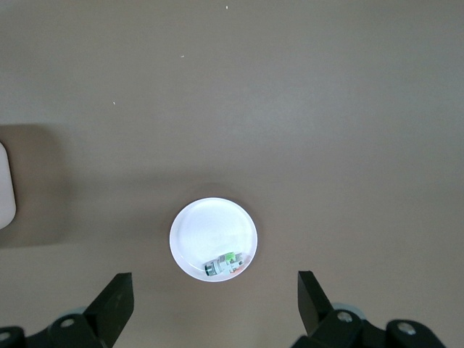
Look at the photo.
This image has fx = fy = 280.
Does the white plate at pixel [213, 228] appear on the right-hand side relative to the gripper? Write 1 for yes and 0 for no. 0
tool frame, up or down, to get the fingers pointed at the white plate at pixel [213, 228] Move the gripper down.
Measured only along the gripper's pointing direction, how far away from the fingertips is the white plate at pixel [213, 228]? Around 42.0 centimetres forward.
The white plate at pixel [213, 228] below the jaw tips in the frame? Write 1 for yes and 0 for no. 0.
